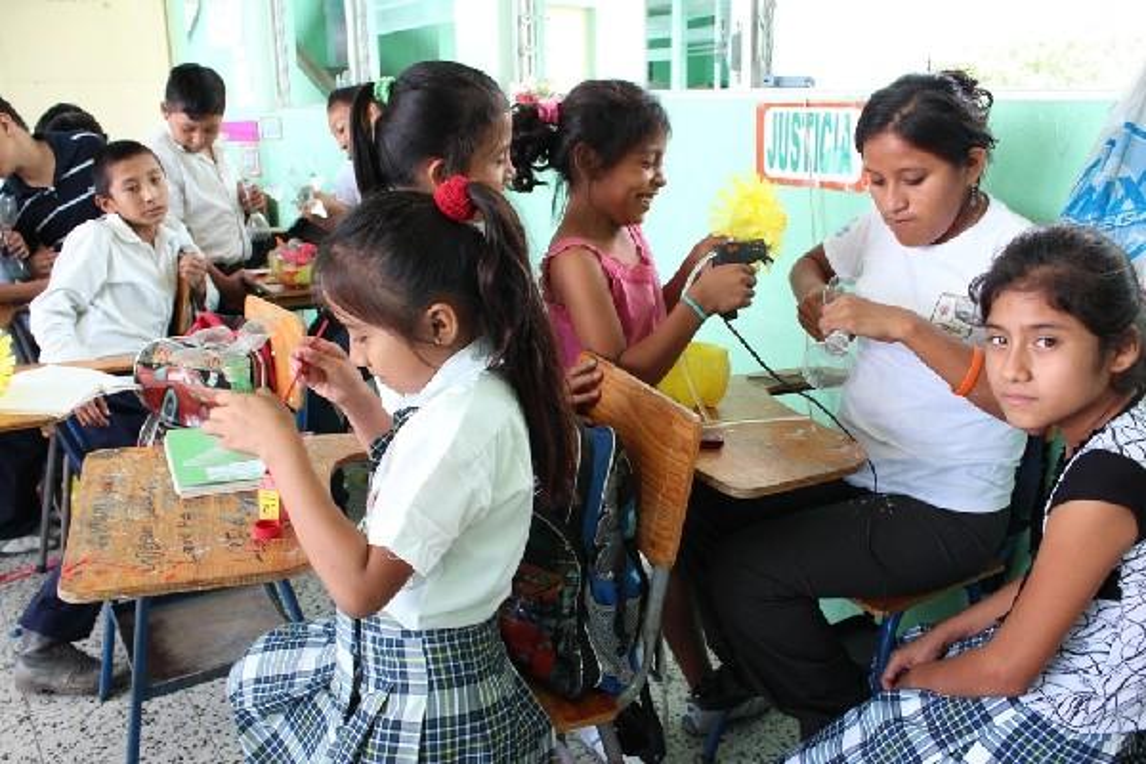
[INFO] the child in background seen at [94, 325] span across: 37 centimeters
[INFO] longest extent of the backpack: 37 centimeters
